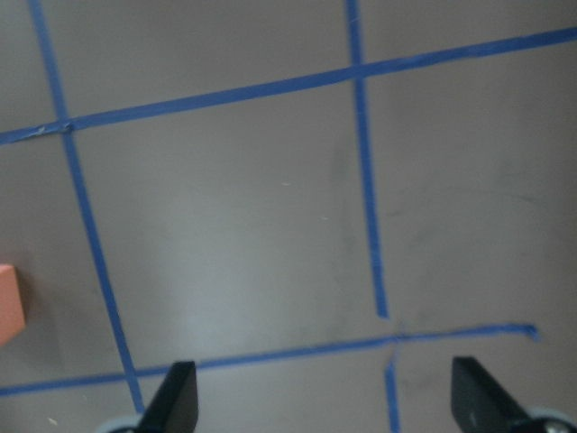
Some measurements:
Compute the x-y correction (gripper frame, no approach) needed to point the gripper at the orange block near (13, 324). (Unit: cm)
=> left: 26.3; down: 6.0
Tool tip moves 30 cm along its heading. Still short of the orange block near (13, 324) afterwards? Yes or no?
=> no
